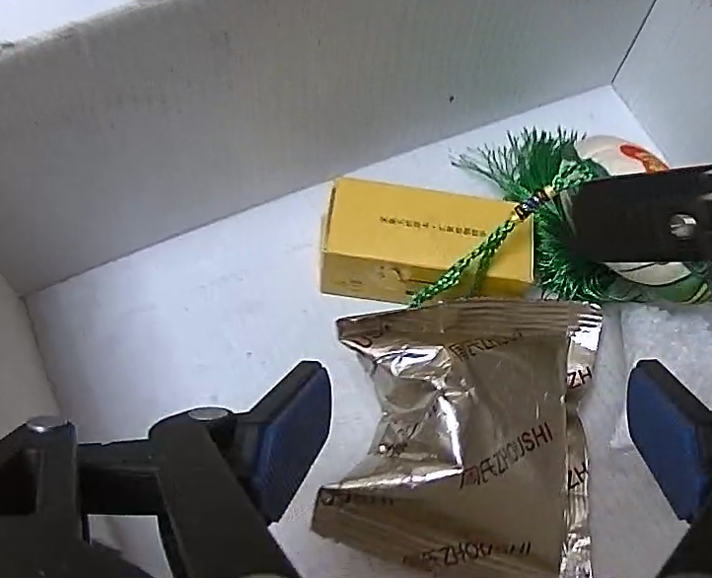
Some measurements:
<question>i need the depth for the box at (292, 66)</question>
<answer>About 8.9 inches.</answer>
<question>Tell me the distance between the box at (292, 66) and the foil pack at (479, 441).</question>
<answer>About 5.0 inches.</answer>
<question>does the foil pack at (479, 441) sit closer to the lens than the point at (509, 214) does
Write 1 for yes and 0 for no.</question>
<answer>1</answer>
<question>Need the closer of the point at (514, 134) and the point at (345, 522) to the camera.</question>
<answer>The point at (345, 522).</answer>
